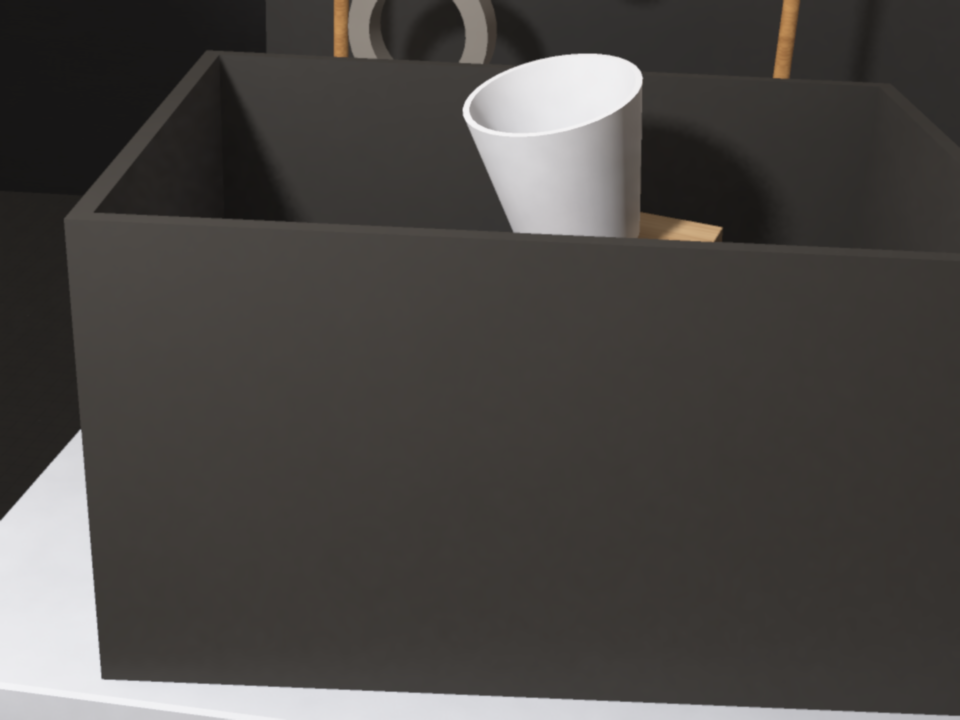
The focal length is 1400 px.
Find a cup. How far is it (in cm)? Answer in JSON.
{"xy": [569, 161], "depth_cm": 66.5}
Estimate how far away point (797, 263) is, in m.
0.55
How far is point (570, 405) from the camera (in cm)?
57.6
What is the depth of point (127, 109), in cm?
401.7
